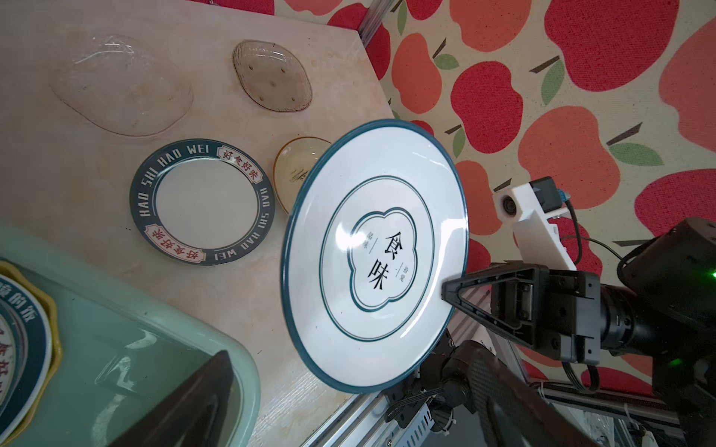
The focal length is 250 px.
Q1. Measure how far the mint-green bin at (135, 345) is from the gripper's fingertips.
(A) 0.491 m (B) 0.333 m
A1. B

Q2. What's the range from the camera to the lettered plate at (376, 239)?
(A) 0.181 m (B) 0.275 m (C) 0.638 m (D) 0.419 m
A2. A

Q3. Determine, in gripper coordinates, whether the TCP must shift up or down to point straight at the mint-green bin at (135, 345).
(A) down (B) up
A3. A

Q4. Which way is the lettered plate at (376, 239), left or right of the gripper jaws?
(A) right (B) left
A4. A

